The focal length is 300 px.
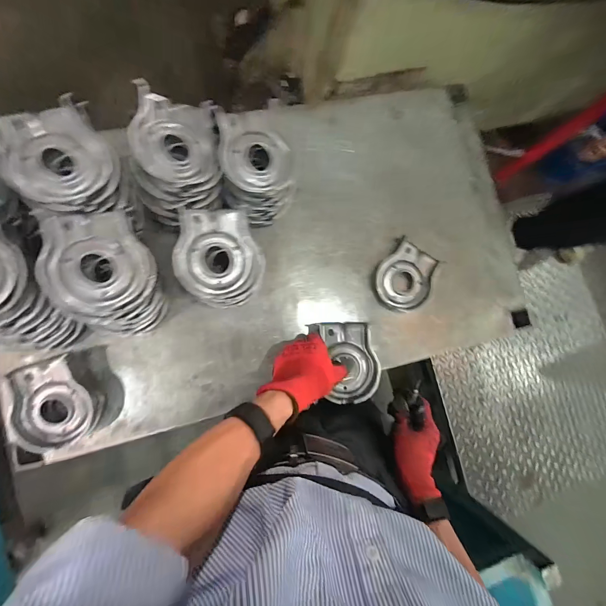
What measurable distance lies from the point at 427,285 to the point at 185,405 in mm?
455

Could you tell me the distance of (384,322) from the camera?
1.814 ft

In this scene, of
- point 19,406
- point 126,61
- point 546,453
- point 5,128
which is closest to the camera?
point 5,128

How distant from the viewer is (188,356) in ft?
1.629

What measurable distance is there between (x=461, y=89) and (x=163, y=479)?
75.5 centimetres

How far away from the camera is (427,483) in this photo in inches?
17.22

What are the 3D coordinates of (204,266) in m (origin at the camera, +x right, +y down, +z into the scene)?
(-0.131, -0.049, 0.406)

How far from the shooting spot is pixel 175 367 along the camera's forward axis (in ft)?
1.618

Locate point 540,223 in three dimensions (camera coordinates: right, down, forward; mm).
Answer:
(894, -300, 1145)

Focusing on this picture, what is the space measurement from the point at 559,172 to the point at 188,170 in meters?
1.254

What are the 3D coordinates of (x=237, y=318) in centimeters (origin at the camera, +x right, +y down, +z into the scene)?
(-11.1, 2.7, 51.4)

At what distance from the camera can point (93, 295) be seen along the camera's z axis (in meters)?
0.359

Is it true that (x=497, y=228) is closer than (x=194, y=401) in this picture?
No

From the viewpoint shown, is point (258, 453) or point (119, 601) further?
point (258, 453)

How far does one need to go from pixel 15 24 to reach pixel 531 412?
2.581 metres

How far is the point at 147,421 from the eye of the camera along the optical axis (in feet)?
1.577

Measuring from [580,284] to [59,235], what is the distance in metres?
1.378

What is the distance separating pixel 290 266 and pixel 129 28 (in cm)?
166.8

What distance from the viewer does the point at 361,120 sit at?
22.10 inches

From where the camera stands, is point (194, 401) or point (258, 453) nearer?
point (258, 453)

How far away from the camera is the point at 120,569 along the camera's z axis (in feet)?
0.614

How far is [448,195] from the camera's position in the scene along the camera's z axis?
21.69 inches

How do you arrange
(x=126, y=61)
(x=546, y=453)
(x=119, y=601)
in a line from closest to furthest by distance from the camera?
(x=119, y=601) < (x=546, y=453) < (x=126, y=61)
